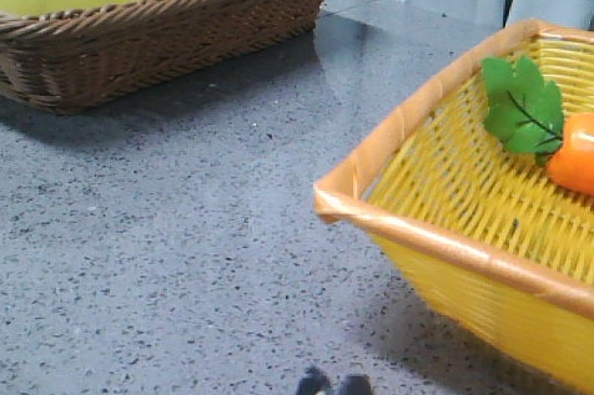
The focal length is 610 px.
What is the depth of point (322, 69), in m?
0.476
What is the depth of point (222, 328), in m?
0.236
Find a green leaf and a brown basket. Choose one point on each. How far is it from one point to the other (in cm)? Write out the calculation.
Green leaf: at (524, 117), depth ≈ 33.5 cm
Brown basket: at (65, 61), depth ≈ 32.0 cm
Offset across the image ≈ 24.5 cm
Depth offset = 33.5 - 32.0 = 1.5 cm
Total distance = √(offset across the image² + depth offset²) = √(24.5² + 1.5²) = 24.5 cm
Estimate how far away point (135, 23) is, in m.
0.326
